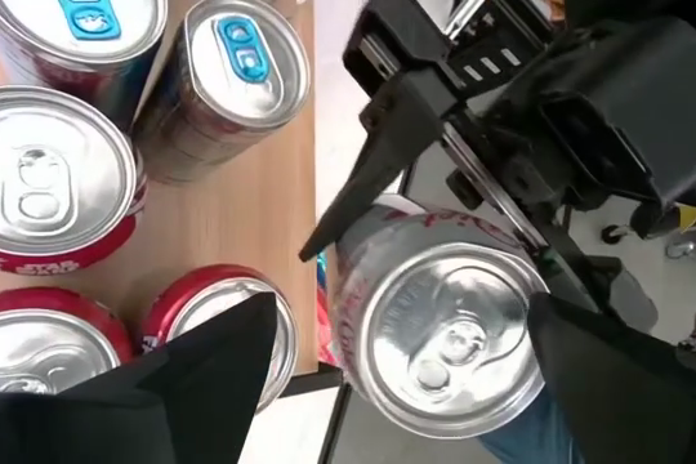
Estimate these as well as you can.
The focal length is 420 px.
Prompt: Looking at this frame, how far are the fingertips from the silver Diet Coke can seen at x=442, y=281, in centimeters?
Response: 1.3 centimetres

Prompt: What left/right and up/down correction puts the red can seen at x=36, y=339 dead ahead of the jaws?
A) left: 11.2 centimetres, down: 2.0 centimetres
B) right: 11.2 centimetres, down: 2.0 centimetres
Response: A)

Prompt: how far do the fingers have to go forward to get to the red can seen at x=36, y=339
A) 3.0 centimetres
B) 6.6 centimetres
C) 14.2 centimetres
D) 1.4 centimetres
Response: D)

